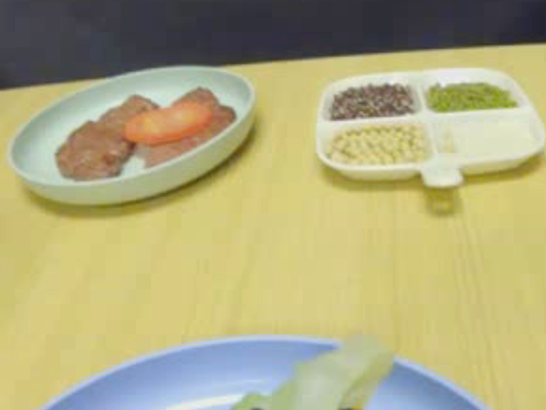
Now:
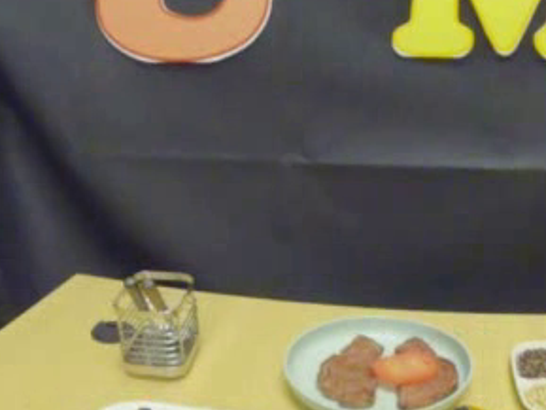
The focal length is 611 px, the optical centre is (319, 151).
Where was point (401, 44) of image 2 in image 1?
out of view
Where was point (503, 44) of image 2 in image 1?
out of view
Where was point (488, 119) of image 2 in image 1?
out of view
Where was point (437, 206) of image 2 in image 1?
out of view
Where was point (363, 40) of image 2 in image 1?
out of view
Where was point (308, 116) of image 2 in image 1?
out of view
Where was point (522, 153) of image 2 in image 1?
out of view
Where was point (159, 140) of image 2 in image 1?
out of view
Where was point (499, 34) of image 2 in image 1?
out of view
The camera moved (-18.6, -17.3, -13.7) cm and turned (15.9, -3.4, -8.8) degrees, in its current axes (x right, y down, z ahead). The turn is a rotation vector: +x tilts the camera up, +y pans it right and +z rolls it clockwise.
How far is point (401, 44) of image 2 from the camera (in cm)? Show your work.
In image 1: out of view, so can't triangulate
Depth by eye ≈ 84.1 cm
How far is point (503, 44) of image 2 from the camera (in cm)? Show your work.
In image 1: out of view, so can't triangulate
Depth by eye ≈ 82.5 cm
